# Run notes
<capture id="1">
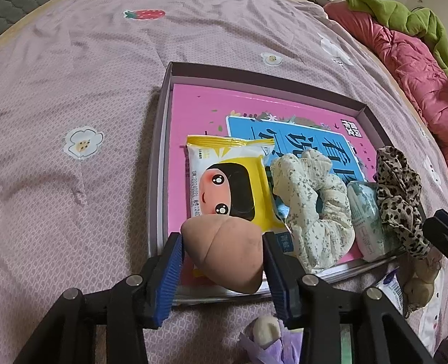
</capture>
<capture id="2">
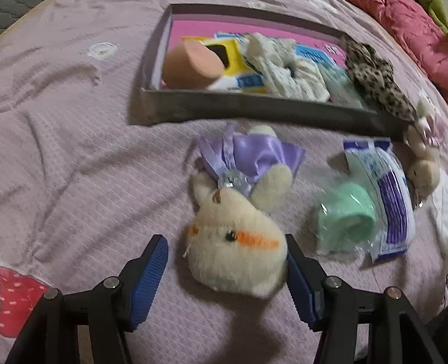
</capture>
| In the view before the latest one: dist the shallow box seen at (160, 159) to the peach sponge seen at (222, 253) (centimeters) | 9 |
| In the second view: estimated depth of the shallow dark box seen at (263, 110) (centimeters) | 15 |
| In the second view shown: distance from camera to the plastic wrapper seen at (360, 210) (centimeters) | 11 |
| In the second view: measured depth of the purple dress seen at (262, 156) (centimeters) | 13 |
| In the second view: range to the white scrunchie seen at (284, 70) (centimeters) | 16 |
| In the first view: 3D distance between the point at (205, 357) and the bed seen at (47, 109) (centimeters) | 25 |
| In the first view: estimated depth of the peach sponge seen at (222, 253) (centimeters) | 10 |
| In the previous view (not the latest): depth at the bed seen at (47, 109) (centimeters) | 16 |
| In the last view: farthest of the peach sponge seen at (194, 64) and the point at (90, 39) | point at (90, 39) |
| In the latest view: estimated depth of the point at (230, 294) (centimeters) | 11 |
